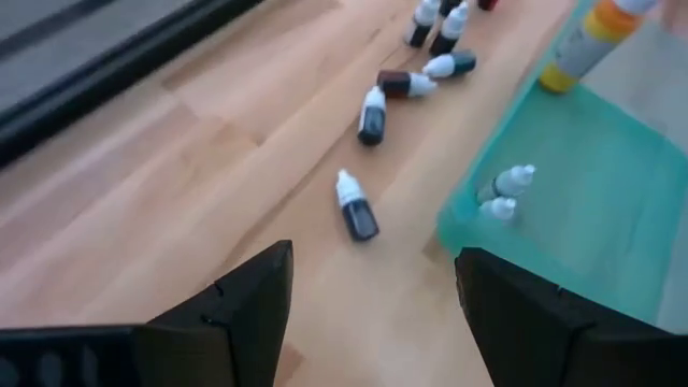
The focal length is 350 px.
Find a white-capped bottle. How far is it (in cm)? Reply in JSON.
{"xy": [507, 186], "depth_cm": 22.6}
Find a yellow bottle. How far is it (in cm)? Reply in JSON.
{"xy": [613, 20], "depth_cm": 25.5}
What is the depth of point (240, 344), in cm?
6.5
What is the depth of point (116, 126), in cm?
22.9
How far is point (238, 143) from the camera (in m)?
0.240
